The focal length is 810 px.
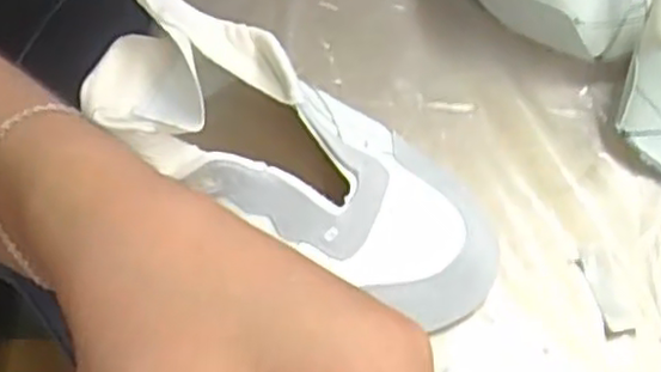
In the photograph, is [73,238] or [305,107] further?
[305,107]

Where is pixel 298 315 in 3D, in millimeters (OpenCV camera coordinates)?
(-6, 26, 166)

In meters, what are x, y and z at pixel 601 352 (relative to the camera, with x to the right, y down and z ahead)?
(0.146, 0.089, 0.439)

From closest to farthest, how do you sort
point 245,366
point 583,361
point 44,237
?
point 245,366
point 44,237
point 583,361

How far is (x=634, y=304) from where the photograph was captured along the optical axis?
45.1 cm

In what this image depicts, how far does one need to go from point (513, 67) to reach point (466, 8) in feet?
0.212

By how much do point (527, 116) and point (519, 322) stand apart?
0.144m

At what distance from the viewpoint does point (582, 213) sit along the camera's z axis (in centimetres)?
48.5

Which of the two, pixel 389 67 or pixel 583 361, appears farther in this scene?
pixel 389 67

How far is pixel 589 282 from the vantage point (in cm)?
46.3

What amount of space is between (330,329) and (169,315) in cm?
3.3

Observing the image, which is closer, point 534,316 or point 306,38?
point 534,316

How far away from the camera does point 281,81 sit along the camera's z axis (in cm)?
44.6

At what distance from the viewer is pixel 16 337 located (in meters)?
1.189

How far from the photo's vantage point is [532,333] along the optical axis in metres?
0.445

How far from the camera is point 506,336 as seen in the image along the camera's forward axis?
1.451ft

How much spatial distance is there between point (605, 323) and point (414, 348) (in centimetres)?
31.4

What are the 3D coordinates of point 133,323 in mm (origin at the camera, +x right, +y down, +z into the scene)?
(-40, 28, 168)

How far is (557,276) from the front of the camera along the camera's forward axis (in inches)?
18.34

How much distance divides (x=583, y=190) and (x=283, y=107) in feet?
0.635

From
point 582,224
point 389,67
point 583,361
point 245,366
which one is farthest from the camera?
point 389,67

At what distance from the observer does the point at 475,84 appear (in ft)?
1.762

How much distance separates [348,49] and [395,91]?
0.182ft
